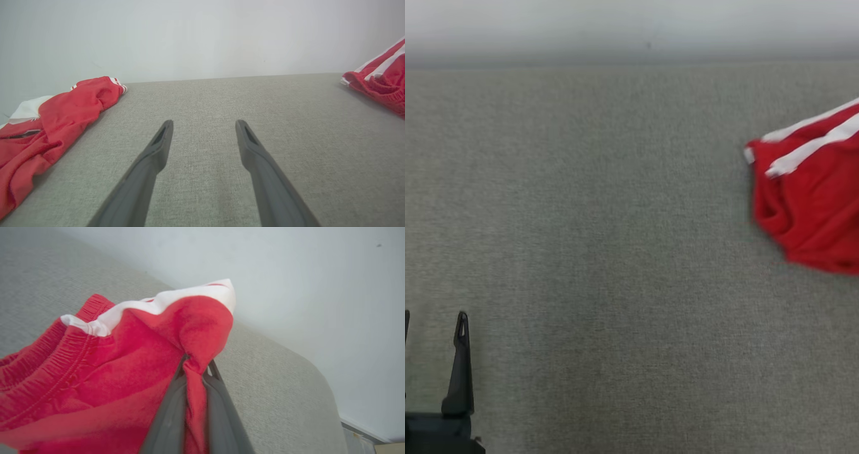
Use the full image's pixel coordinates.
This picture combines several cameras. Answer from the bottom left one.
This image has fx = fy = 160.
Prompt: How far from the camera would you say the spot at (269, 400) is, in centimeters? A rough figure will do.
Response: approx. 21 centimeters

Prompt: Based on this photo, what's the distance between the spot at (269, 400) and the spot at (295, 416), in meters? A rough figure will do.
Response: approx. 0.04 meters

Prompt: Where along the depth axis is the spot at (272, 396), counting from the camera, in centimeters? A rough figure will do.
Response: approx. 21 centimeters

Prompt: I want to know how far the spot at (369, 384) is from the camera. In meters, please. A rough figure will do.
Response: approx. 0.46 meters

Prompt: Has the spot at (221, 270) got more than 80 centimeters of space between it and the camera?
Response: nope

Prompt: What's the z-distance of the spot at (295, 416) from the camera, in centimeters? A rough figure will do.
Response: approx. 21 centimeters

